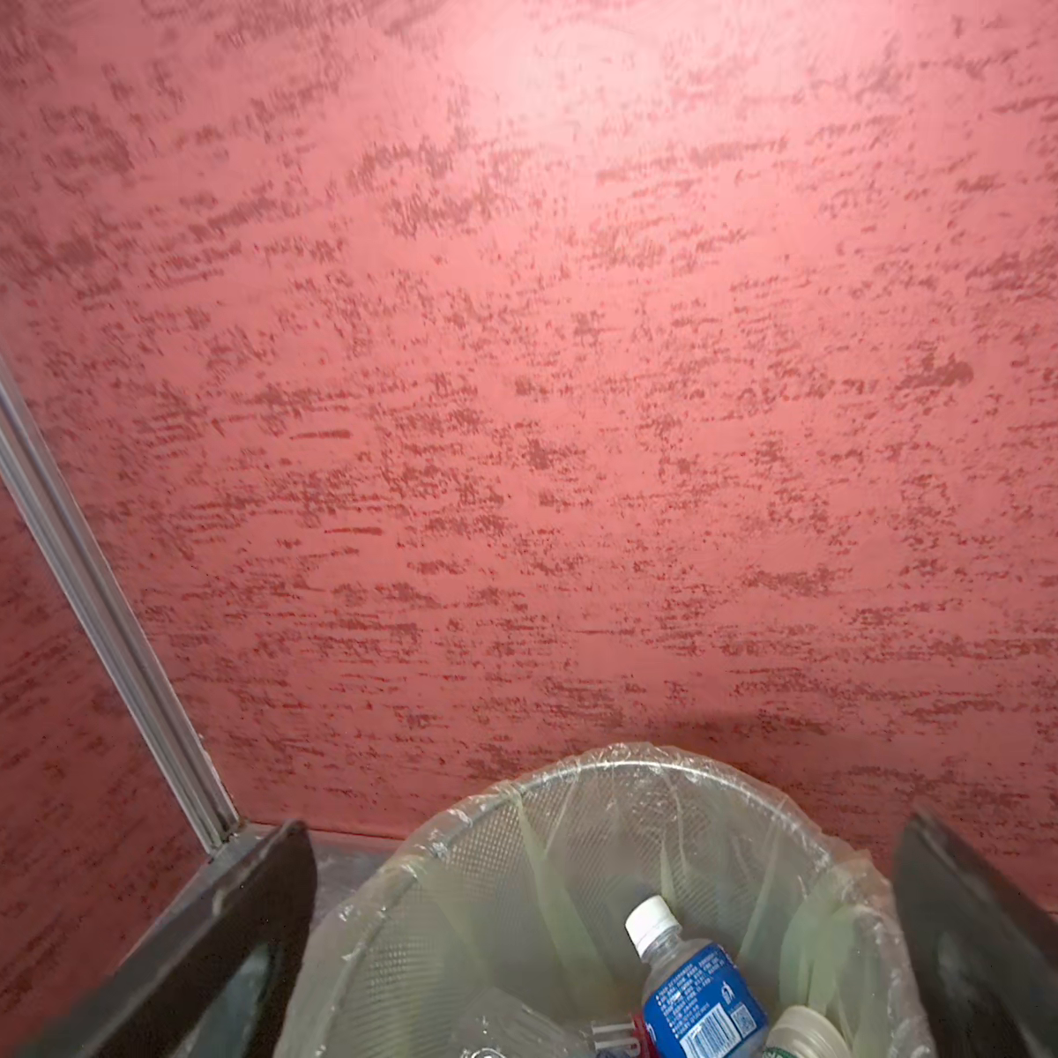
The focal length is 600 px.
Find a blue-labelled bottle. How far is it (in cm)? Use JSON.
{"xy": [704, 1016], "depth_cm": 33.2}
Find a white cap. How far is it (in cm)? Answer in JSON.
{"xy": [650, 920], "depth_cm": 38.4}
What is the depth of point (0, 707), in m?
0.594
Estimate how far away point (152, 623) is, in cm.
68.4
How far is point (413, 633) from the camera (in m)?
0.586
